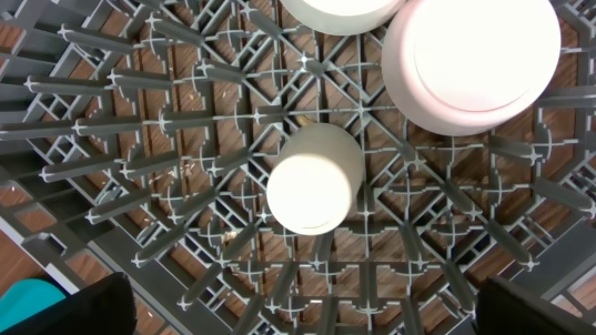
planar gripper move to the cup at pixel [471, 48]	10 cm to the right, 4 cm up.
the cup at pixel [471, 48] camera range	22 cm.
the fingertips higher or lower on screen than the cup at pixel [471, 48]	Lower.
